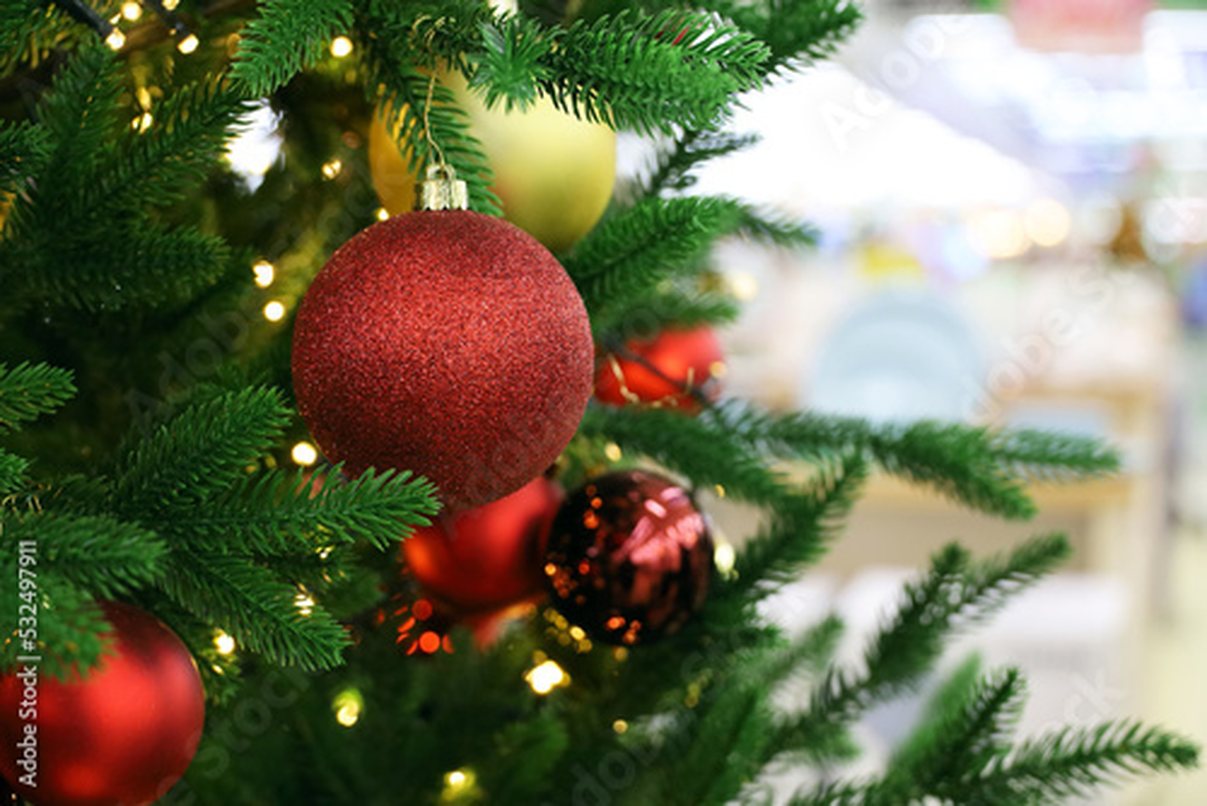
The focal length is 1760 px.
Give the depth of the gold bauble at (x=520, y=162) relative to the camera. 53.1 cm
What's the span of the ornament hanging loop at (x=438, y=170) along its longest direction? 3.8 cm
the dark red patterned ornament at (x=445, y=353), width 7.9 cm
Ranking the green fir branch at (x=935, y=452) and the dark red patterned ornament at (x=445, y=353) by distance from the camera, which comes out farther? The green fir branch
